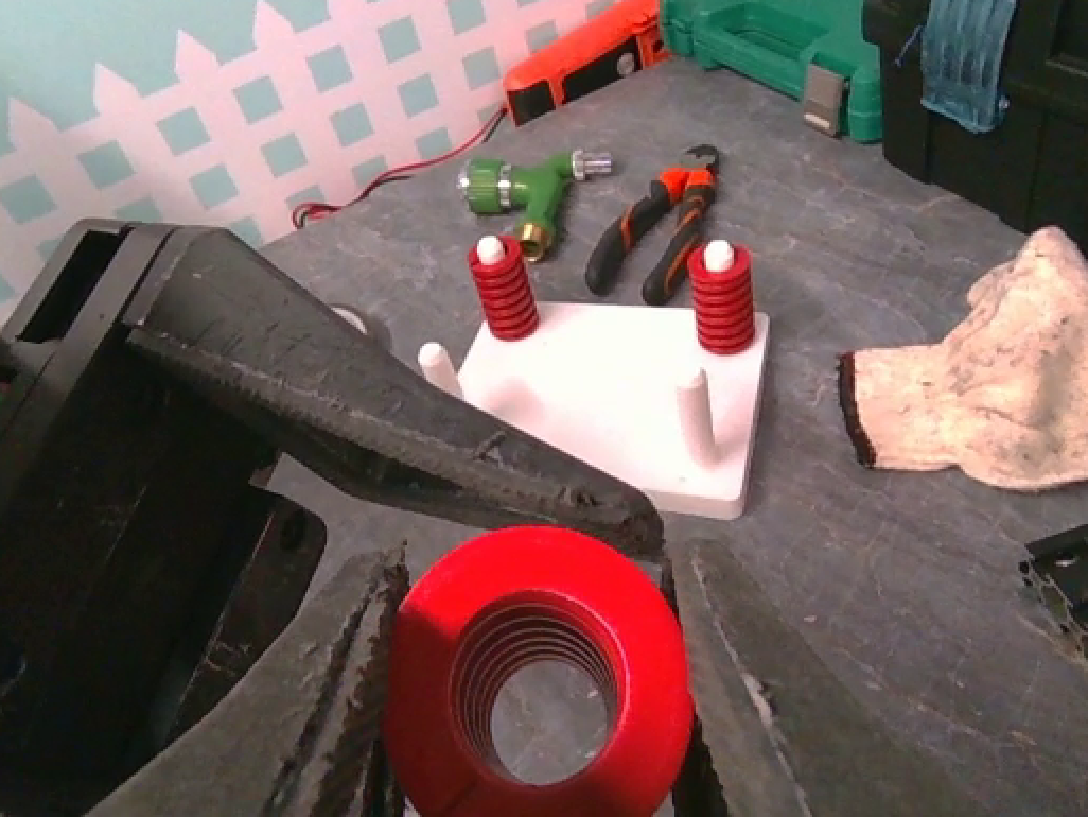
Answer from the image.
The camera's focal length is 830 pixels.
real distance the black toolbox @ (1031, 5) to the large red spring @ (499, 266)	274 millimeters
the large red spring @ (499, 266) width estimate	27 millimeters
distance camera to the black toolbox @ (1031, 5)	366 millimeters
